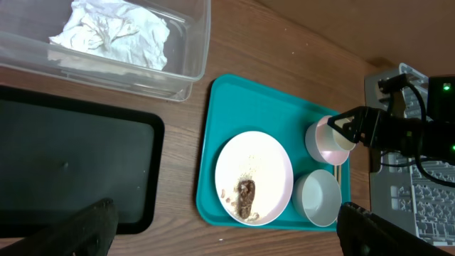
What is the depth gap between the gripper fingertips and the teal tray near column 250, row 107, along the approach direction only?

About 416 mm.

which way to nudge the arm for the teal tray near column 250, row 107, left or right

Looks like right.

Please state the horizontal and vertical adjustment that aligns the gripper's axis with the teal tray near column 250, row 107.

Move the gripper 49 mm to the right and 113 mm down.

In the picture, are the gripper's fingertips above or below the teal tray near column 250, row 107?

In the picture, the gripper's fingertips are below the teal tray near column 250, row 107.

